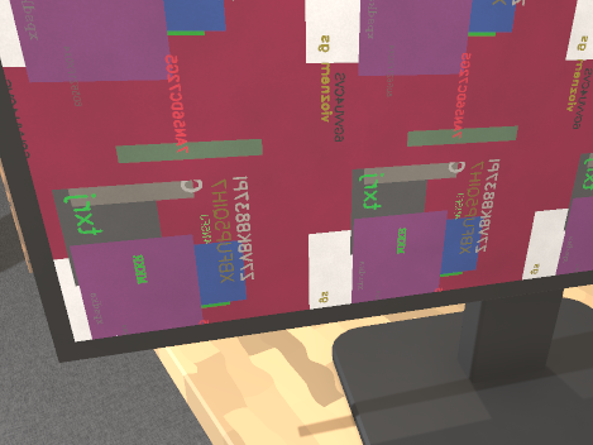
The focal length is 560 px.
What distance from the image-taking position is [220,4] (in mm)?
221

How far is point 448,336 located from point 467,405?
6.9 cm

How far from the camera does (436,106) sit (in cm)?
25.4

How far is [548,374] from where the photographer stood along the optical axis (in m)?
0.357

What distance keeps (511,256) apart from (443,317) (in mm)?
132

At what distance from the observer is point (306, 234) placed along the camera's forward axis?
27.1 cm

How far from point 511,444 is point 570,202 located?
144 millimetres

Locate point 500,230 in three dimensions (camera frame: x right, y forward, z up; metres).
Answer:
(0.111, 0.291, -0.004)

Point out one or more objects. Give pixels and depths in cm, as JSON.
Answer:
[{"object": "monitor", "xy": [435, 164], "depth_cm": 26.7}]

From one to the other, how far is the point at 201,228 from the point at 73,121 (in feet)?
0.217

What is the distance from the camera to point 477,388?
0.349m

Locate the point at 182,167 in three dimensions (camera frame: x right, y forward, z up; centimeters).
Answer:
(-4.7, 24.7, 2.3)

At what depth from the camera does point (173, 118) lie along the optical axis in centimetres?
23.7

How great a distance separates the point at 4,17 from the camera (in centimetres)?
21.3

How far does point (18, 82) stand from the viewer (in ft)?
0.730
